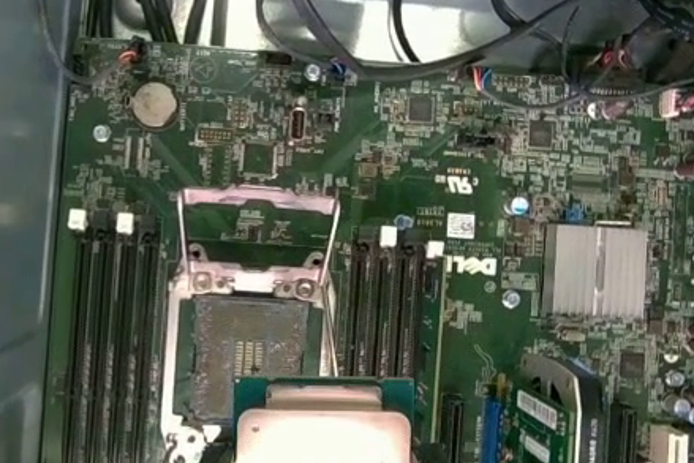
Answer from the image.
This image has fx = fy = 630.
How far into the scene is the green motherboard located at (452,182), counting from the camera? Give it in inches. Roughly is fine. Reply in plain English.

It's roughly 12 inches from the lens.

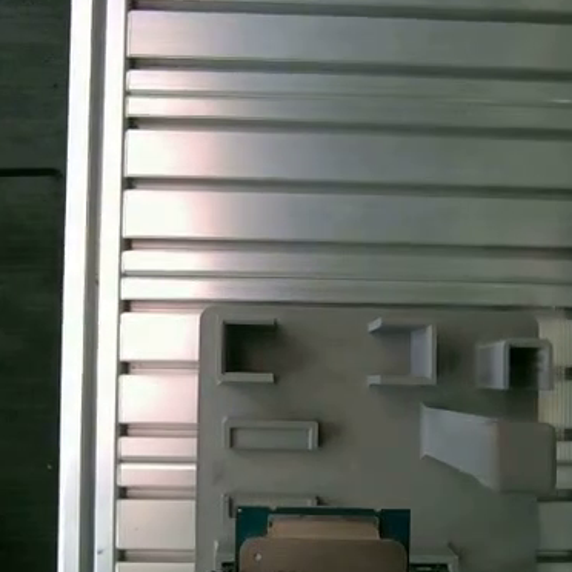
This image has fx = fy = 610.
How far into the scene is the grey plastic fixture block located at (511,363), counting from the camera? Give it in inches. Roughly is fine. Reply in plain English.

It's roughly 15 inches from the lens.

